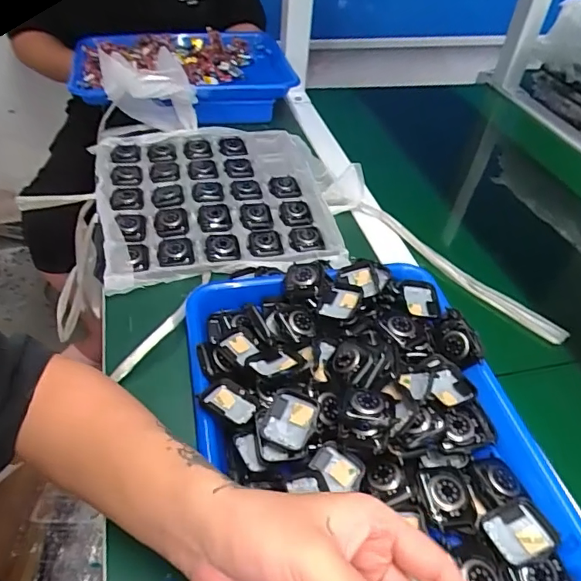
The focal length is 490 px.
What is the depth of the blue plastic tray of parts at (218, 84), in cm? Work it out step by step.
Opposite edges: (68, 80), (298, 80)
Real size ≈ 40.3 cm
Size in the image = 298 − 68 = 230 px
Depth = focal length × real size ÷ size in the image = 490 × 40.3 ÷ 230 = 85.9 cm
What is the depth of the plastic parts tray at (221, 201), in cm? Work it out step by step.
Opposite edges: (98, 218), (320, 186)
Real size ≈ 29.2 cm
Size in the image = √((320 − 98)² + (218 − 186)²) = 224 px
Depth = focal length × real size ÷ size in the image = 490 × 29.2 ÷ 224 = 63.9 cm
